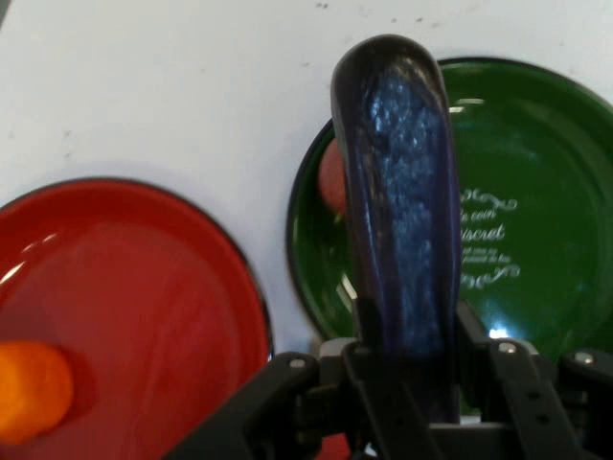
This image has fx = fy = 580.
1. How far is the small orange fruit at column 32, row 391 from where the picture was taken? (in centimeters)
35.7cm.
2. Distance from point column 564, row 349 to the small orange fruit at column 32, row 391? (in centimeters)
32.2cm.
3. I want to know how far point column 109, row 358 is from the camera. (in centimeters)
39.0cm.
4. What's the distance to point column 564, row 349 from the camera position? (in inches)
13.7in.
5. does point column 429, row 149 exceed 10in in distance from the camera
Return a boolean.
False
